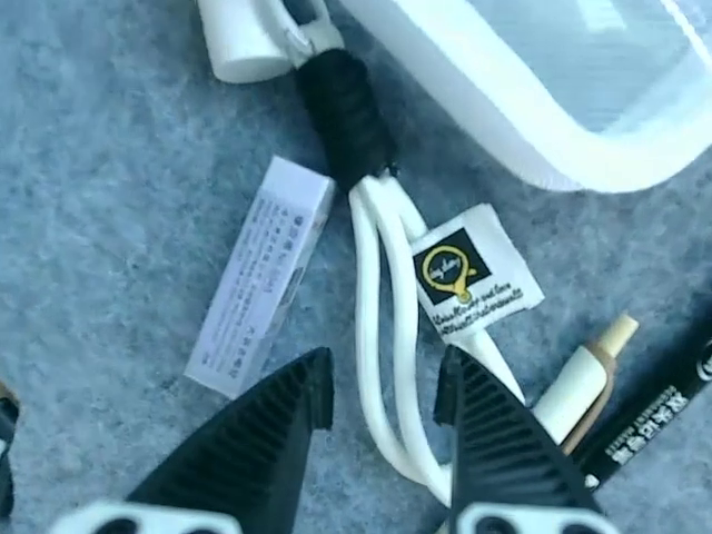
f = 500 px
Q: distance from the tag located at (473, 273) to the lavender eraser located at (261, 279)? Measure in mm.
A: 53
Q: Work out how far the cream-tipped pen located at (579, 373) is from the camera's viewpoint. Measure in mm.
A: 130
Q: So how far away from us is the black pen located at (656, 413) in this picture? Measure in mm.
A: 130
